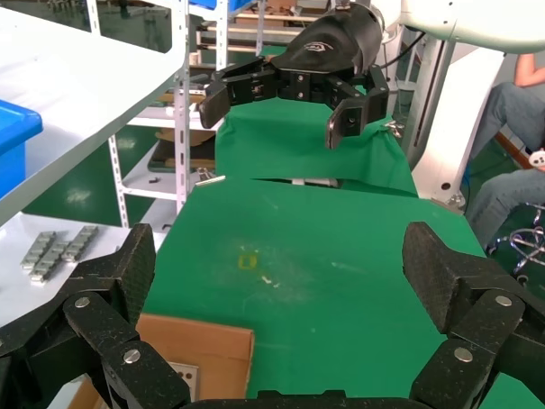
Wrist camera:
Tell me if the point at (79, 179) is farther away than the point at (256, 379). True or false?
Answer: True
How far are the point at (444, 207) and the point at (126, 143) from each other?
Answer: Roughly 2.35 m
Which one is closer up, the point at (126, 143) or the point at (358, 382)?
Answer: The point at (358, 382)
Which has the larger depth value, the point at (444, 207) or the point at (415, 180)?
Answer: The point at (415, 180)
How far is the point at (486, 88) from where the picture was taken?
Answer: Roughly 1.68 m
